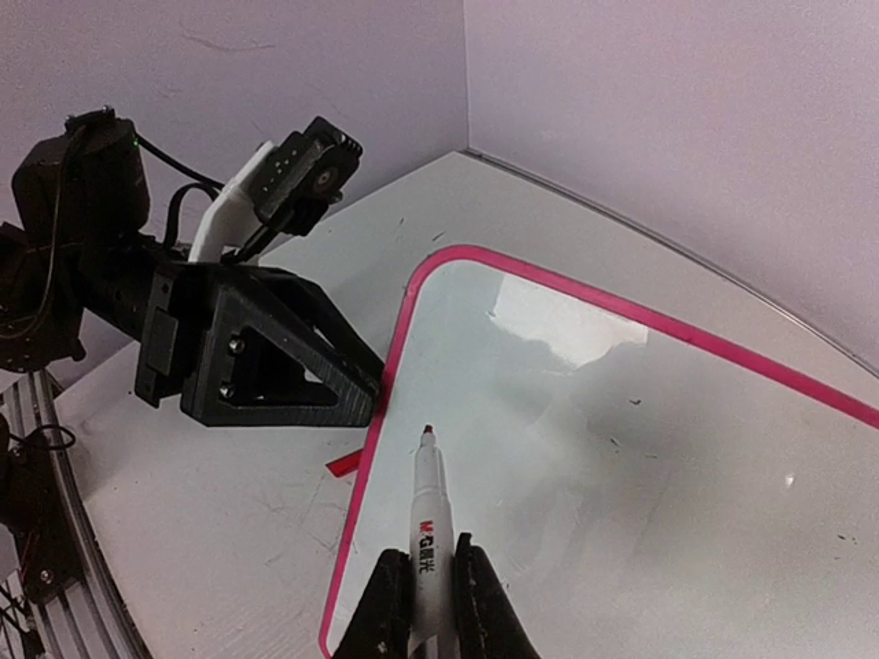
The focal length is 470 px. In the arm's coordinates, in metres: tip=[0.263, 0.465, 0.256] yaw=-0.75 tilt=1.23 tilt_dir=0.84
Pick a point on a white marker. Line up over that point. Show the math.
White marker: at (431, 639)
Spot straight below the gripper: (440, 564)
Error right in the image ≈ -0.001 m
Error up in the image ≈ -0.018 m
Image right, in the arm's axes = (cos(yaw), sin(yaw)) = (cos(-0.75), sin(-0.75)) = (0.732, -0.682)
Image up, in the arm's axes = (-sin(yaw), cos(yaw)) = (0.682, 0.732)
Move = error right * image right + error up * image up = -0.001 * (0.732, -0.682) + (-0.018) * (0.682, 0.732) = (-0.013, -0.012) m
New position = tip + move = (0.263, 0.465) + (-0.013, -0.012) = (0.250, 0.453) m
Length of the move = sqrt((-0.013)^2 + (-0.012)^2) = 0.018 m
Lined up before moving (within 0.02 m)? 0.018 < 0.02, so yes
